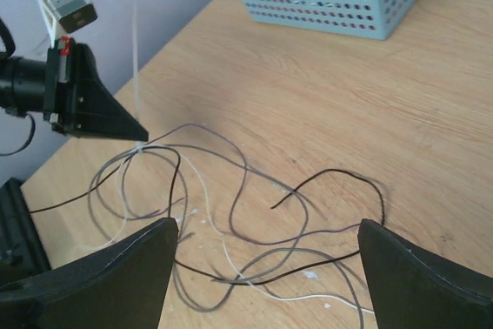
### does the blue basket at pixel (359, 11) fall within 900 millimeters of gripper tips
Yes

